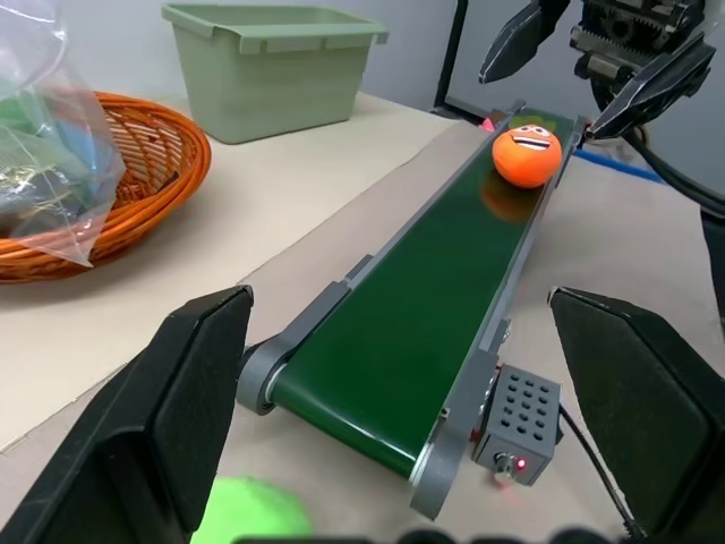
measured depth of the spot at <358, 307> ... 10 in
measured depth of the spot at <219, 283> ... 14 in
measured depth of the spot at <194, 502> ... 3 in
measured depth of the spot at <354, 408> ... 8 in
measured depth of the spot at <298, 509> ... 8 in
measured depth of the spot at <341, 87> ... 26 in
